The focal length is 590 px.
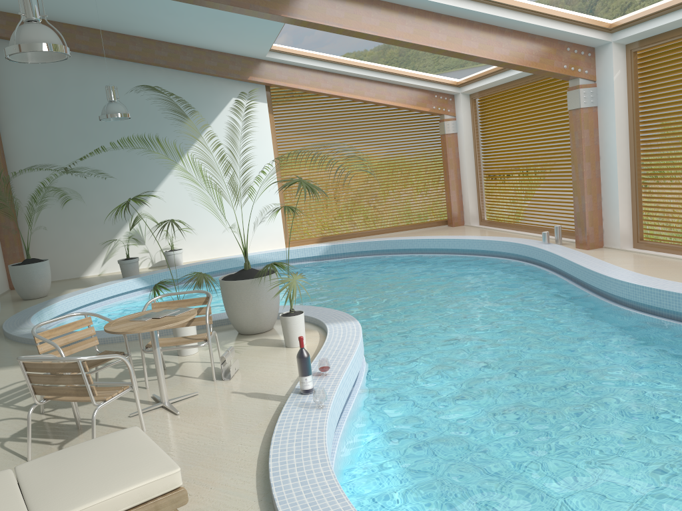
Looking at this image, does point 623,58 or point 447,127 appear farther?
point 447,127

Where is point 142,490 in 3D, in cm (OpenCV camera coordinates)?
(-89, 105, 264)

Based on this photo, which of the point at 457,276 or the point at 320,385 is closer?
the point at 320,385

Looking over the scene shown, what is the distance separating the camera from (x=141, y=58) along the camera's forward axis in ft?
39.3

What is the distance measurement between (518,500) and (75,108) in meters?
11.7

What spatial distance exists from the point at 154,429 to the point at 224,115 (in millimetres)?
9639

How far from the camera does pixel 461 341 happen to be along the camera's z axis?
248 inches

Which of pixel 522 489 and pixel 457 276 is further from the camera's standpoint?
pixel 457 276

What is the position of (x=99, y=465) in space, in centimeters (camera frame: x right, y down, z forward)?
(-116, 101, 283)

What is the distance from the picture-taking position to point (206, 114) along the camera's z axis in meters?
12.7

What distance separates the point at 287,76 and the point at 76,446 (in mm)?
10784

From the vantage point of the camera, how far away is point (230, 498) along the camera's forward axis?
324 centimetres

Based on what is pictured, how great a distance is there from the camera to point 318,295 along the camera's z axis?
938 cm

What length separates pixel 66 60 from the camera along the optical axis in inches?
471

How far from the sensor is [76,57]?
12.0 meters

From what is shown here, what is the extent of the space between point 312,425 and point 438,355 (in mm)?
2390

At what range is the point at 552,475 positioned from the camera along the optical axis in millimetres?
3581

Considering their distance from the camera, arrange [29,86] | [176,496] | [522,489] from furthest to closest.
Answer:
[29,86], [522,489], [176,496]

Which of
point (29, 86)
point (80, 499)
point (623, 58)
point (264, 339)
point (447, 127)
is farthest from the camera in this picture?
point (447, 127)

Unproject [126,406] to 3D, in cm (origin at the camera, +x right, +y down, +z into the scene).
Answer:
(-174, 123, 479)

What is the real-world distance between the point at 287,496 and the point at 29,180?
11212mm

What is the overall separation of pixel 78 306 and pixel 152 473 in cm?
809

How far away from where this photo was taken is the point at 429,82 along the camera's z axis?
43.2ft
